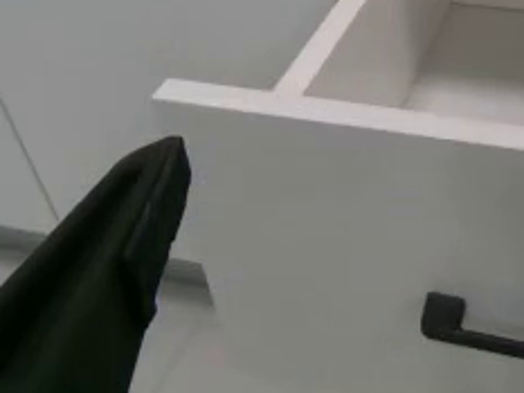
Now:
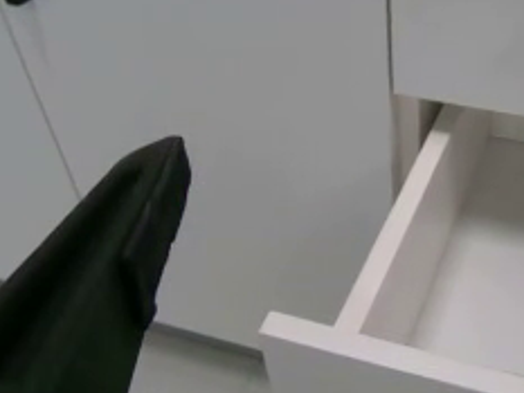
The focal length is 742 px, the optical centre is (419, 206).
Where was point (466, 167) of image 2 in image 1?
[425, 11]
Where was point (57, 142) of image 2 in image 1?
out of view
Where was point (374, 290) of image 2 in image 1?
[307, 87]
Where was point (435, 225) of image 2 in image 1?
[387, 60]
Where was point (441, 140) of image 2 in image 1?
out of view
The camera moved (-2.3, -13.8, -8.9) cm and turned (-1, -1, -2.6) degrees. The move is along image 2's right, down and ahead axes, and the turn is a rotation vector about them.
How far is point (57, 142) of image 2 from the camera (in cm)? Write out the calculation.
In image 1: out of view, so can't triangulate
Depth by eye ≈ 77.4 cm
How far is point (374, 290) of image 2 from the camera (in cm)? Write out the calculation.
In image 1: (307, 87)
Lens distortion: small
With the camera's turn undone = (307, 87) rotated by (1, 1, 2.6) degrees = (326, 69)
Parallax in y = 69 - 290 = -221 px
Pixels from centre = 69 - 206 = -137 px
Depth = (focal length × move down - pixels from centre × move ahead) / parallax = (742 × (-13.8) - (-137) × (-8.9)) / (-221) = (-10239.6 - 1219.3) / (-221) = -11458.9 / (-221) = 51.9 cm
